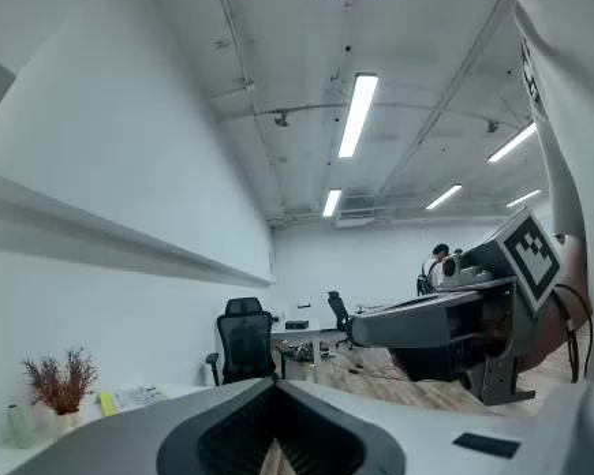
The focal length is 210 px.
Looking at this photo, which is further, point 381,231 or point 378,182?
point 381,231

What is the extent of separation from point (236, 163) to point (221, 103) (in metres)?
1.008

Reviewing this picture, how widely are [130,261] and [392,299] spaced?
5.536 m

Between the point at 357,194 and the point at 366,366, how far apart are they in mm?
3903

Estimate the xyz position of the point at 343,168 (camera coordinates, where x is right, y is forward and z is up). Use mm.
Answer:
(912, 4047, 1362)

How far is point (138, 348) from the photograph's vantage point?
73.7cm

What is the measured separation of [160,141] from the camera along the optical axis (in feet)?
3.212

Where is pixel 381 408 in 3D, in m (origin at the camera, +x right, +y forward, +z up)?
(0.034, 0.058, -0.062)

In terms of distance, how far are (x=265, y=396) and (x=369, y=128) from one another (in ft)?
12.094

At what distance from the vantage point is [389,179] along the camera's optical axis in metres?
4.524

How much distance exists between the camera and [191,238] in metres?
1.240

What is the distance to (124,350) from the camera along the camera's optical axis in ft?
2.134

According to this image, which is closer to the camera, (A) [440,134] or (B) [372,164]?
(A) [440,134]

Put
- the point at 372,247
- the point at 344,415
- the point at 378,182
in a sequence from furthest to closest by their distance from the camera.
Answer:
the point at 372,247 → the point at 378,182 → the point at 344,415

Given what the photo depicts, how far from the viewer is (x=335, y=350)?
350.5 centimetres

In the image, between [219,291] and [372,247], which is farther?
[372,247]

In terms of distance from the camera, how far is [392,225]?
5849 millimetres

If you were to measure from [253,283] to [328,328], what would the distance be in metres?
2.404

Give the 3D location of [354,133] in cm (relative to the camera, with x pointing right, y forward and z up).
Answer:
(66.5, 230.7, 121.1)

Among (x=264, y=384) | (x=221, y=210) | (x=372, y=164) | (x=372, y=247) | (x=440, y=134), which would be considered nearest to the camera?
(x=264, y=384)

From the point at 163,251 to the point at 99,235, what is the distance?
47.8cm

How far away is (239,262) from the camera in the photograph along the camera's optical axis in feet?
7.554

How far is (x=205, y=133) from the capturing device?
1709 mm
